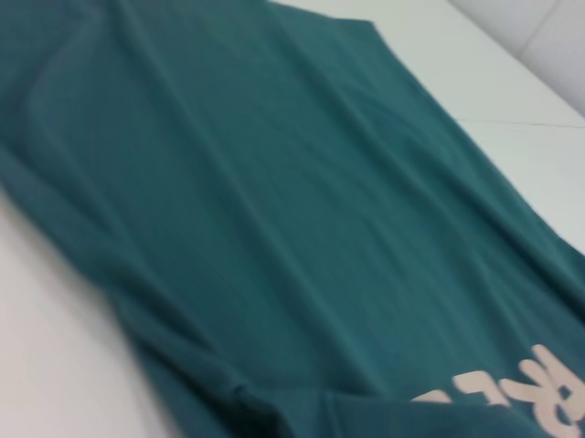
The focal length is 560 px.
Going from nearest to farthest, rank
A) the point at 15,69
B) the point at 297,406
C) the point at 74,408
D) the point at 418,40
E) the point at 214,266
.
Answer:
1. the point at 74,408
2. the point at 297,406
3. the point at 214,266
4. the point at 15,69
5. the point at 418,40

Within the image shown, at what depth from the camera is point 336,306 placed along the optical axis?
32.0 cm

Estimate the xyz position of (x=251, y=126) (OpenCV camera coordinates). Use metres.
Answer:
(-0.027, -0.074, 0.426)

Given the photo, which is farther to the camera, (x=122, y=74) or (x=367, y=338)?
(x=122, y=74)

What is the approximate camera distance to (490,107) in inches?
27.64

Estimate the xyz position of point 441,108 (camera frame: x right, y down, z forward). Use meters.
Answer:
(0.167, -0.124, 0.605)

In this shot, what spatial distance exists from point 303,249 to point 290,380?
0.321ft

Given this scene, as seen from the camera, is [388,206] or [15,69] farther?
[388,206]

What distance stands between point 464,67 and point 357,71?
25.7 centimetres

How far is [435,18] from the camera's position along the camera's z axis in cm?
90.1

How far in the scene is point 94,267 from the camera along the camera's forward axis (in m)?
0.266

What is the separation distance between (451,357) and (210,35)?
1.151 feet

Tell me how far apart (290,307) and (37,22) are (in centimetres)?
28.1

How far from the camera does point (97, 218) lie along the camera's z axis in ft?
0.947

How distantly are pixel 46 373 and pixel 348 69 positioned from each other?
45.2 cm

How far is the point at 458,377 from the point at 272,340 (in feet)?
0.378

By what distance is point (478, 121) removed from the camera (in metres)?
0.646

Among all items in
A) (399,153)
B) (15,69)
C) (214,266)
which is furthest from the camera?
(399,153)

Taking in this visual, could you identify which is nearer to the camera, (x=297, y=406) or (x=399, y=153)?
(x=297, y=406)

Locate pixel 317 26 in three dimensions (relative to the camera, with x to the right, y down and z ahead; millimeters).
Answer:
(35, -226, 643)

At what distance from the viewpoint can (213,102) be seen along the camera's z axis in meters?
0.428

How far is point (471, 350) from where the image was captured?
34.1 cm

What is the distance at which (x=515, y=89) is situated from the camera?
80.3 cm
